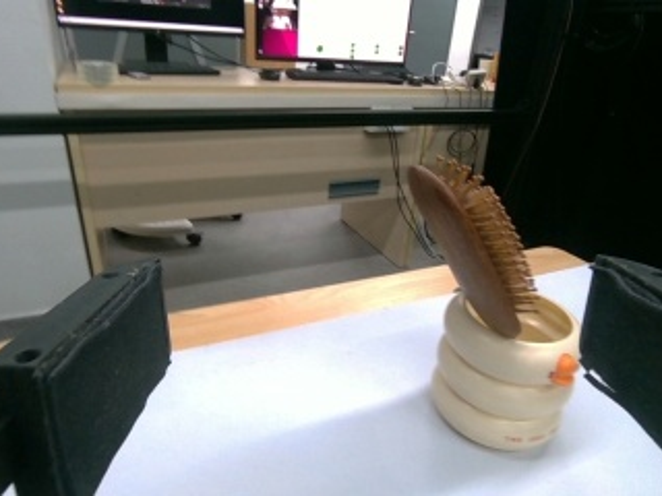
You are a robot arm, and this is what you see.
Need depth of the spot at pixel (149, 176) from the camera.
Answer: 4.5 feet
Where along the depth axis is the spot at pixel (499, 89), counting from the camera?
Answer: 4.6 feet
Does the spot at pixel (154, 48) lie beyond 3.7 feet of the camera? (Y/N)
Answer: Y
